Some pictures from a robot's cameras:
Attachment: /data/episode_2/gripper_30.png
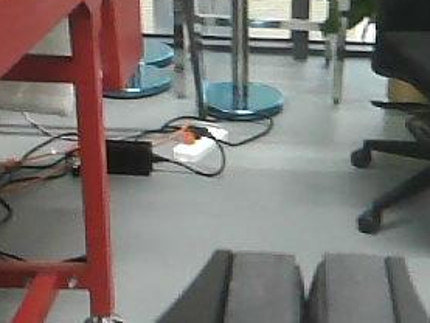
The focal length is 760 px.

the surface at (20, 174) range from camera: 2.26 m.
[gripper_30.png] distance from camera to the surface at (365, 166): 2.33 m.
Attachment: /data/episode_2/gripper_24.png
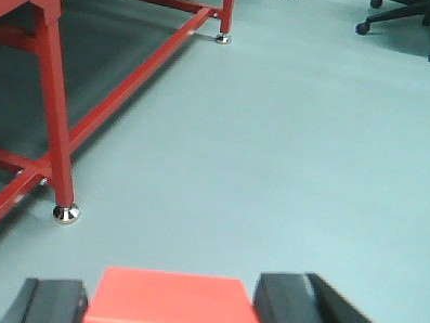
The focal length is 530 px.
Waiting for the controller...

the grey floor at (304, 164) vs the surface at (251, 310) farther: The grey floor at (304, 164).
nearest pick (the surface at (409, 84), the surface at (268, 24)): The surface at (409, 84).
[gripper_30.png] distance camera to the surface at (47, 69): 1.34 m.
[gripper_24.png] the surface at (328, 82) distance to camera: 2.37 m.
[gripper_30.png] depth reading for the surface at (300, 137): 2.56 m.
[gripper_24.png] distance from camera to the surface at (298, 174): 1.84 m.
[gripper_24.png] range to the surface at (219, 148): 1.91 m.
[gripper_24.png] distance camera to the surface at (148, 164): 1.80 m.
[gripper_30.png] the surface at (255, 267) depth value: 0.11 m.
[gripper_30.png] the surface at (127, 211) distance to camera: 2.08 m.
